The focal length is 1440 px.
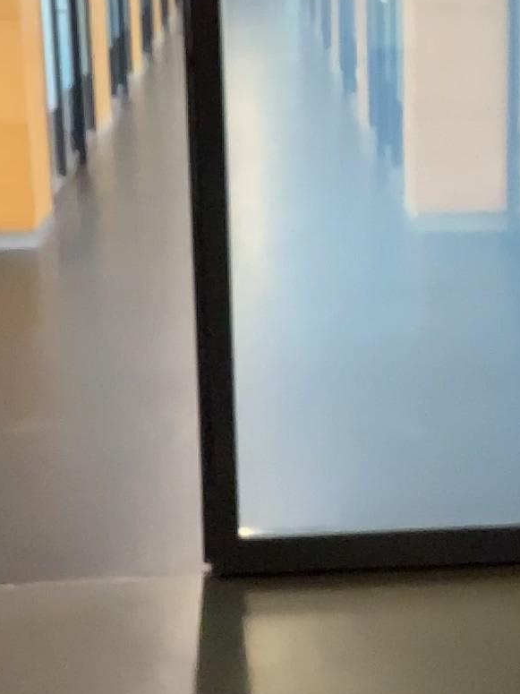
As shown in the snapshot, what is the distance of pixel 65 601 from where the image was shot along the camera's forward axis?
3.43 meters

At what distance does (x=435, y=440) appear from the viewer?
3.50 m

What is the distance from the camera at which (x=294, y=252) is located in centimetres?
328

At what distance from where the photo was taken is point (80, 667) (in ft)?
10.3

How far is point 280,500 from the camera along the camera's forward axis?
3580mm

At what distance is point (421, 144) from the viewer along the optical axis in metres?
3.19

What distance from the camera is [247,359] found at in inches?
134
